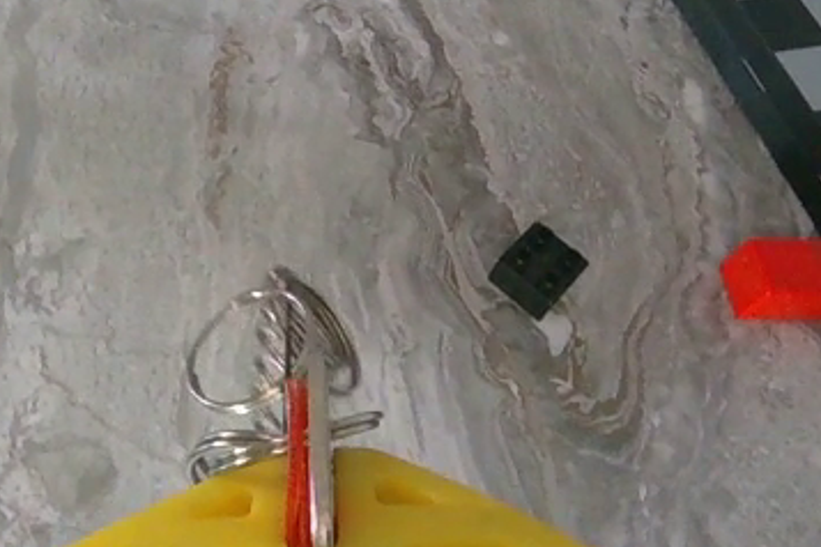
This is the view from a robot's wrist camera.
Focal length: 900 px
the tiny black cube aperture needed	3 cm
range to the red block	41 cm
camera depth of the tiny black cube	41 cm
